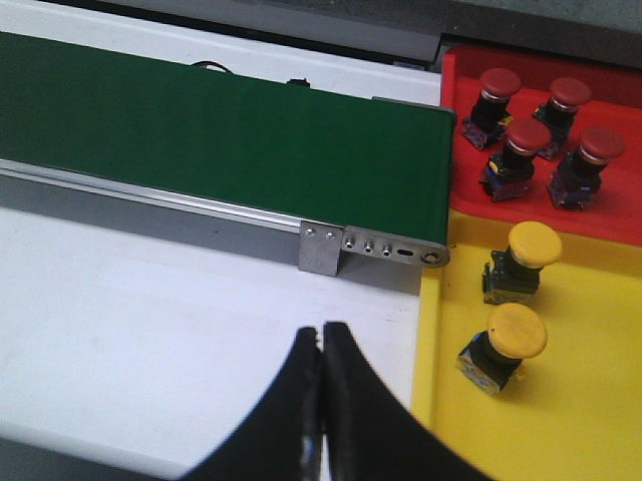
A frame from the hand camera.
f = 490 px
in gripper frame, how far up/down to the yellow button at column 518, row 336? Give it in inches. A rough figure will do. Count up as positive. -4
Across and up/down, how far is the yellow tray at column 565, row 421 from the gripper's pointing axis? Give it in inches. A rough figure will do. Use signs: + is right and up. 7, -7
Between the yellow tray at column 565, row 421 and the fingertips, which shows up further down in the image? the yellow tray at column 565, row 421
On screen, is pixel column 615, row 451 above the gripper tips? no
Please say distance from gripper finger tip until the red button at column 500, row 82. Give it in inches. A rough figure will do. 17
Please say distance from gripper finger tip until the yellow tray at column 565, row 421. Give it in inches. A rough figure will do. 13
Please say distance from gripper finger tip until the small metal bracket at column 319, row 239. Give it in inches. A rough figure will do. 11
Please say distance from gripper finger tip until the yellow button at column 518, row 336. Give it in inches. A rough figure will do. 9
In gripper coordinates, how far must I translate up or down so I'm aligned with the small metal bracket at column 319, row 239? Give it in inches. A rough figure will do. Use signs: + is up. -3
